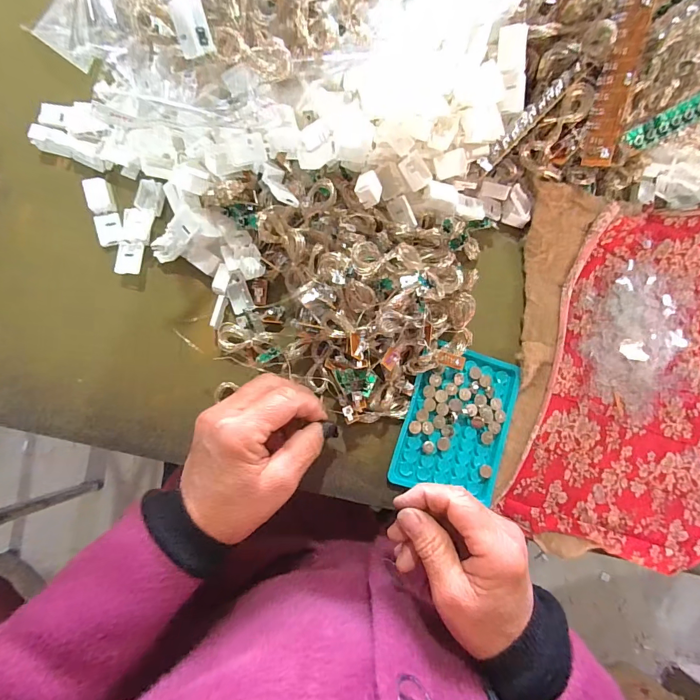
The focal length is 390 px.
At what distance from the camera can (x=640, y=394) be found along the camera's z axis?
0.36 meters

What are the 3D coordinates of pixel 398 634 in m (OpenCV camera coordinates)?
(0.033, 0.193, 0.256)

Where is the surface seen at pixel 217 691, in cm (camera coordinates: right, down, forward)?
(-6.3, 16.3, 18.3)

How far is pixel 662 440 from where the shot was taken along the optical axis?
0.35m

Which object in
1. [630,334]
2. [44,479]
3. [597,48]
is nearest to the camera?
[597,48]

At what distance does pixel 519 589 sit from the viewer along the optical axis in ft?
0.77

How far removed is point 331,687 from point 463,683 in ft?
0.29

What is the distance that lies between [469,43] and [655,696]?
1330 mm

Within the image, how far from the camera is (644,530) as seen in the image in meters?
0.34

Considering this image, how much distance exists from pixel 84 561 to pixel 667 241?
55.7 cm

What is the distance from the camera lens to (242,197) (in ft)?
1.09

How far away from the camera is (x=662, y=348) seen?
36.1 cm

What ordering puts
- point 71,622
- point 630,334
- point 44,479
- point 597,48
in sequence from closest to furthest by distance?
point 71,622, point 597,48, point 630,334, point 44,479

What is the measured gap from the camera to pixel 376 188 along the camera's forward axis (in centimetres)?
30.6

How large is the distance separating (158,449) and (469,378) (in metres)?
0.27

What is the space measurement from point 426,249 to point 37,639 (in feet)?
1.20

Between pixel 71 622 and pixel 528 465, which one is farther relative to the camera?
pixel 528 465

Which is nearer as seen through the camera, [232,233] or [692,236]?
[232,233]

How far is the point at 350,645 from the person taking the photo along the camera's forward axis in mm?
238

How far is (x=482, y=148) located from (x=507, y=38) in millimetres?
76

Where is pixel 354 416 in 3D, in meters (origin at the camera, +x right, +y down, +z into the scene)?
(0.005, 0.053, 0.311)

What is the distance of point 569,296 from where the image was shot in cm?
36.2

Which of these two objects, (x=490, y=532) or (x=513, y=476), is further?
(x=513, y=476)
